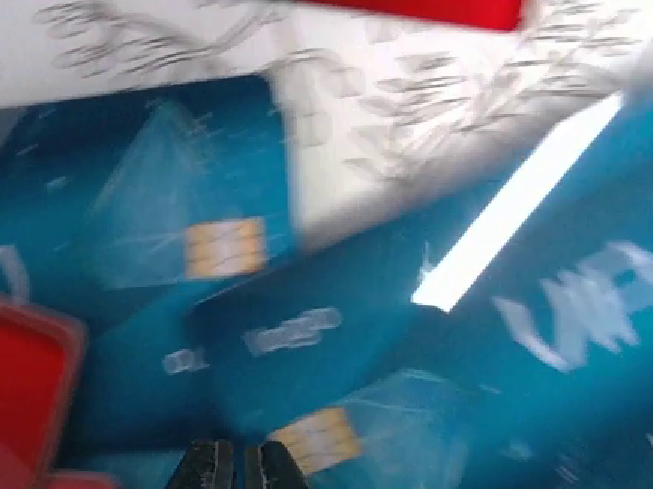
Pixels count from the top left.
Query: What's the distance from my viewpoint to the surface at (65, 165) in inches? Digits only.
Result: 4
Query: How far away from the viewer does the surface at (107, 66) sit in inches? Digits only.
Result: 4
Query: what depth is the surface at (296, 185) at
Report lengths in inches. Digits only.
Result: 4
Query: Measure the straight-line distance from the surface at (59, 120) to the surface at (364, 53). Report lengths in inches. Digits only.
Result: 2
Query: please estimate depth for the surface at (59, 120)
Report lengths in inches. Digits only.
Result: 4
Query: Looking at this photo, what's the depth of the surface at (364, 53) in inches? Digits only.
Result: 4
Query: what is distance of the surface at (494, 138) to the camera
Report lengths in inches. Digits only.
Result: 4
